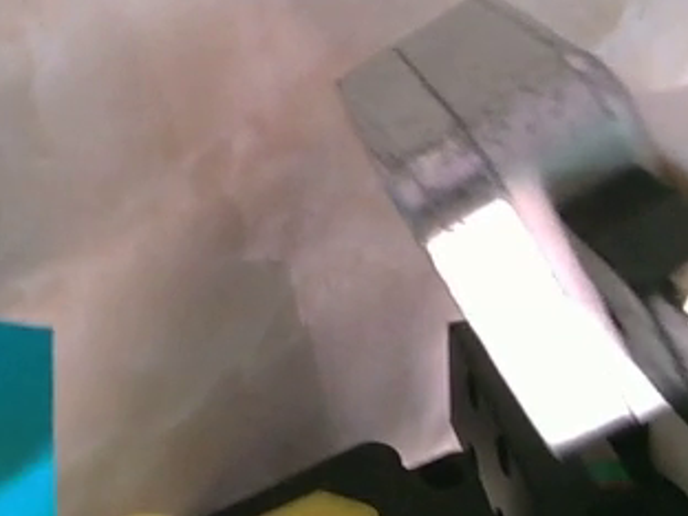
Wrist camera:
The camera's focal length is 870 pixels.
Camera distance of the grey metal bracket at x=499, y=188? 8 centimetres
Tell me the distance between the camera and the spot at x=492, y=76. 8 centimetres
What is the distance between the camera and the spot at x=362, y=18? 16 centimetres
